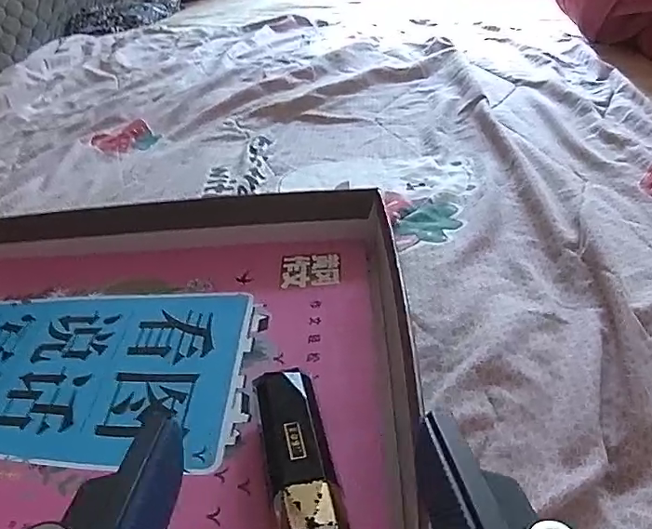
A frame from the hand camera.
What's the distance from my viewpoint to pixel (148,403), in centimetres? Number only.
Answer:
21.9
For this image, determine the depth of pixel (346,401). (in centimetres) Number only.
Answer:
21.5
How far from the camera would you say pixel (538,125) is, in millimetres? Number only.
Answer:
507
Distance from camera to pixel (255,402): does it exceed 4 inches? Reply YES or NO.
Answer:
YES
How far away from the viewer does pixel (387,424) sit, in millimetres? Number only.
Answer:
202
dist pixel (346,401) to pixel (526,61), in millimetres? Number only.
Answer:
642
